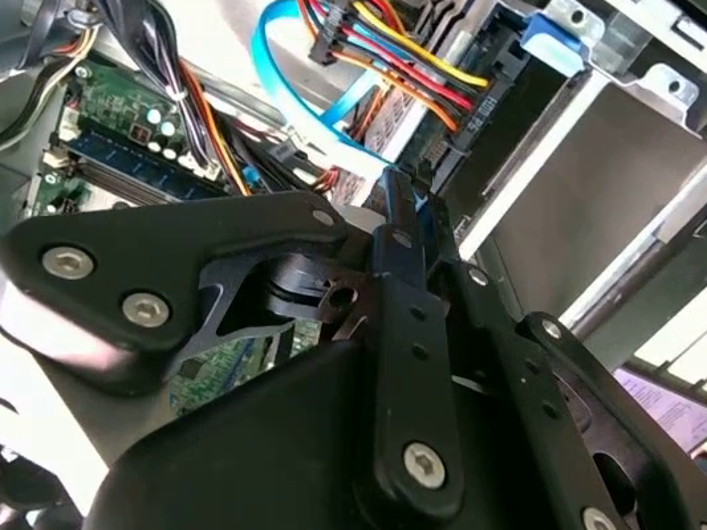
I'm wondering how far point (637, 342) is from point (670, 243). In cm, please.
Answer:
Approximately 3.7 centimetres.
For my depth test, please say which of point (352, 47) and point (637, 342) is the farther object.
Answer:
Point (637, 342).
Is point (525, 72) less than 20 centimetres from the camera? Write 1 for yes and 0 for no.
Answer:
1
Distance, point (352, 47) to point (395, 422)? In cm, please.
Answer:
Approximately 11.7 centimetres.
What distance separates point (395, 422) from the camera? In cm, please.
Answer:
Approximately 6.8 centimetres.
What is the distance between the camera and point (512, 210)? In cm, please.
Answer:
Approximately 29.9 centimetres.
